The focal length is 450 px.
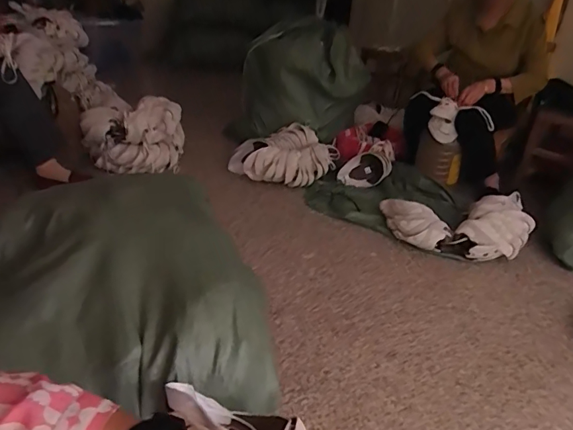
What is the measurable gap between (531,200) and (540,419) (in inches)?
45.89

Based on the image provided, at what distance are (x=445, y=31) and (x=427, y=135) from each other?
452 millimetres

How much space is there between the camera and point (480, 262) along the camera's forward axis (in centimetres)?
148.0

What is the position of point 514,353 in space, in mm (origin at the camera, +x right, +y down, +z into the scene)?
(581, 353, 1141)

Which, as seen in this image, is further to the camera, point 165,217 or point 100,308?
point 165,217

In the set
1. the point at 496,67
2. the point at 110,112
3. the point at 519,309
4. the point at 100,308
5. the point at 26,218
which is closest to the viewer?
the point at 100,308

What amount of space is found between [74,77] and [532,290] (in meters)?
1.78

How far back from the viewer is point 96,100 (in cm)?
175.5

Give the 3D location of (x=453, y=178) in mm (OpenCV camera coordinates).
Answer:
(681, -147, 1824)

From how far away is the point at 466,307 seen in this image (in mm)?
1276

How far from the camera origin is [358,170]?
6.058 feet

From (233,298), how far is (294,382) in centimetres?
28.3

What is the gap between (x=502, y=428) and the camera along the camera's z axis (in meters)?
0.95

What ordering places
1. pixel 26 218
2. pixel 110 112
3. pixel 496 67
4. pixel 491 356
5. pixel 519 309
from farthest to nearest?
pixel 496 67 > pixel 110 112 > pixel 519 309 > pixel 491 356 > pixel 26 218

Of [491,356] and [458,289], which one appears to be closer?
[491,356]

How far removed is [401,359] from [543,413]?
32.2 centimetres

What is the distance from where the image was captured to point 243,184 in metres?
1.66

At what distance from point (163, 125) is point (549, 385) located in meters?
1.39

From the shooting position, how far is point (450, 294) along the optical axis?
52.14 inches

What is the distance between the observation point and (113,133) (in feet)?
5.09

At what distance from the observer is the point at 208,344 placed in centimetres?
77.5

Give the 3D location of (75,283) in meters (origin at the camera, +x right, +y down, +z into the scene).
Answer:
(-0.384, 0.124, 0.812)

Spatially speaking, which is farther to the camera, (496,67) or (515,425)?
(496,67)
